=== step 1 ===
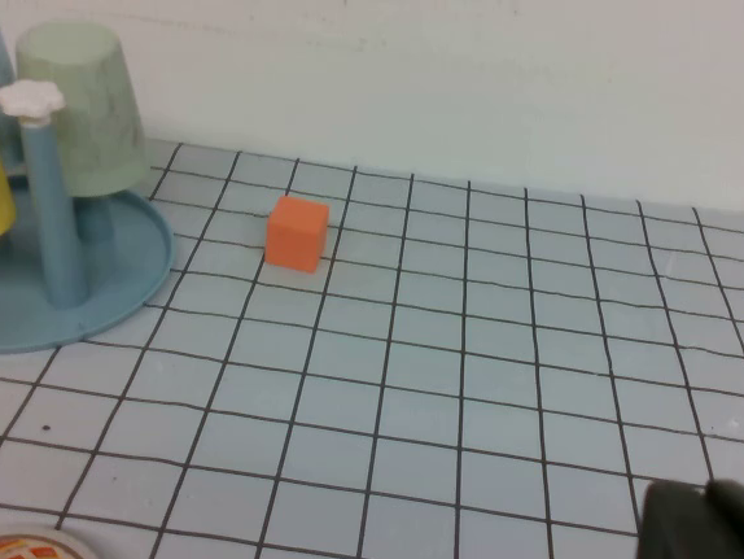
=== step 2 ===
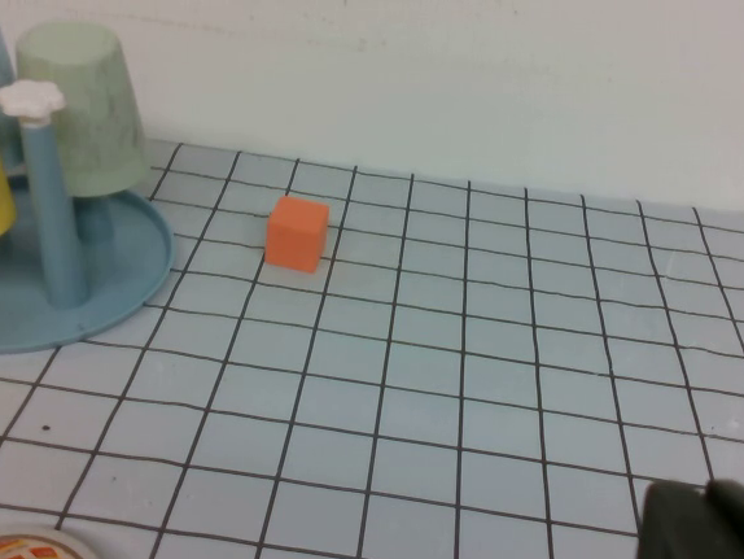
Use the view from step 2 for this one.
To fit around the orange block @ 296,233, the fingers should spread 0.041 meters.
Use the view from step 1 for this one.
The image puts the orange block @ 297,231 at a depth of 0.543 meters.
